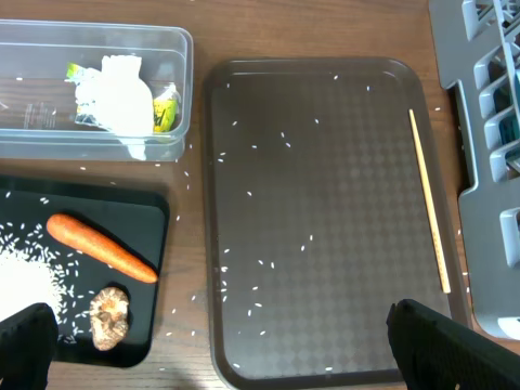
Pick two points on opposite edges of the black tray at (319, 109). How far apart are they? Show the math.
Physical size ≈ 30.2 cm
Edges: (207, 226), (448, 218)
Apparent size = √((448 - 207)² + (226 - 218)²) = 241 px
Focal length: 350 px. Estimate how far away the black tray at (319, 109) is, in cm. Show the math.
Depth = focal length · physical size / apparent size = 350 · 30.2 / 241 = 43.9 cm
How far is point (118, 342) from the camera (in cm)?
39.0
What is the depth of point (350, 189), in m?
0.45
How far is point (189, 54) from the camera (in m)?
0.38
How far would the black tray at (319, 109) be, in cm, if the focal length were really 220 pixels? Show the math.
Depth = focal length · physical size / apparent size = 220 · 30.2 / 241 = 27.6 cm
